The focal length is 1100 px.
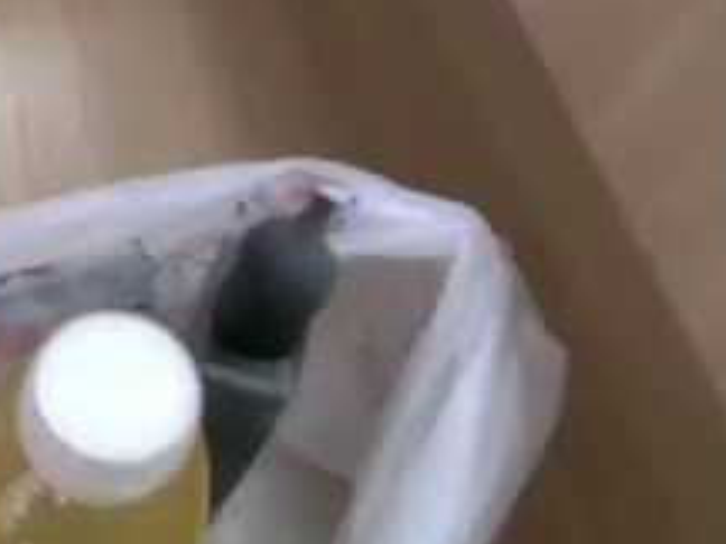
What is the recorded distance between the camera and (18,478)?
25.6 cm

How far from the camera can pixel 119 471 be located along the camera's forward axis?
0.240m

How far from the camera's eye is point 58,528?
0.842 ft

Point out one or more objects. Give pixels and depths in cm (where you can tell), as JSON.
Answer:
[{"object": "pump bottle", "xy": [267, 300]}, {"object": "bag", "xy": [475, 401]}, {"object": "yellow-juice bottle", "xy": [89, 495], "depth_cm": 24.7}]

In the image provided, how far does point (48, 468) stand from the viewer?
0.799ft
